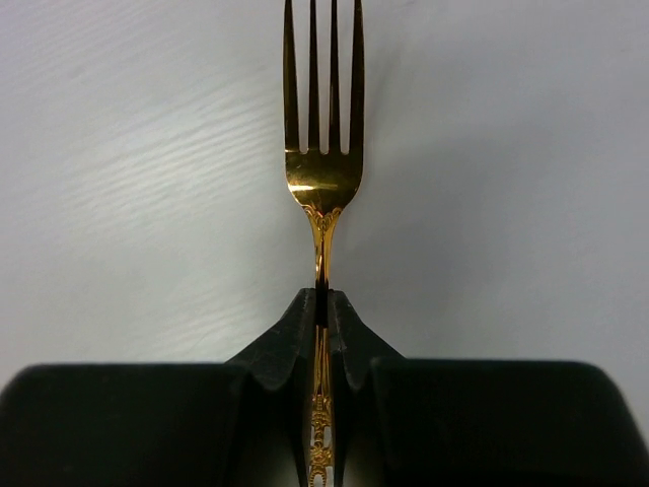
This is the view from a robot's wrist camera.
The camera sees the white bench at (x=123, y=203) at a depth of fifteen centimetres.
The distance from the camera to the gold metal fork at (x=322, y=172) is thirteen centimetres.
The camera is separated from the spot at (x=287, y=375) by seven centimetres.
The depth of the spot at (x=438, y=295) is sixteen centimetres.
